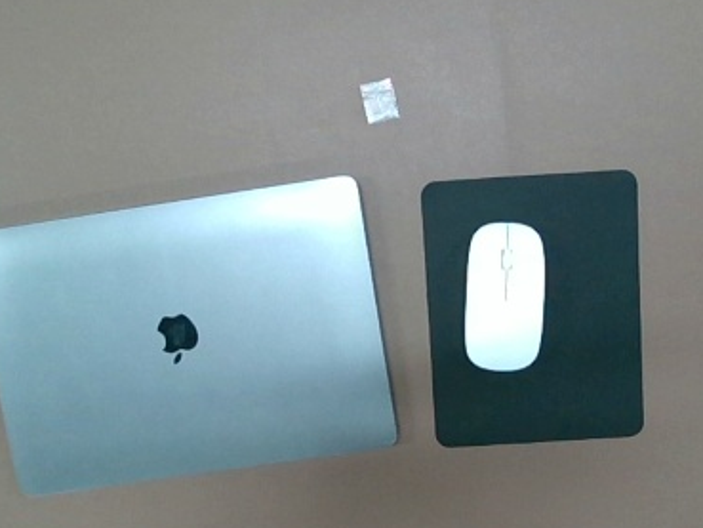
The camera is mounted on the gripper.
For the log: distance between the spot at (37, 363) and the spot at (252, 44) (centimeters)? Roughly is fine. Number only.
29

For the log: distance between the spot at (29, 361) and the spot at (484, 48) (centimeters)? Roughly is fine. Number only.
42

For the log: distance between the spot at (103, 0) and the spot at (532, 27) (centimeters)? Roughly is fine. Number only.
32

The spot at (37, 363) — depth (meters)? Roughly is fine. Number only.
0.59

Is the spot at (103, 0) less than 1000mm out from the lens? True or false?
true

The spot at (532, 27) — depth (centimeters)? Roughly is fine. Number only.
54

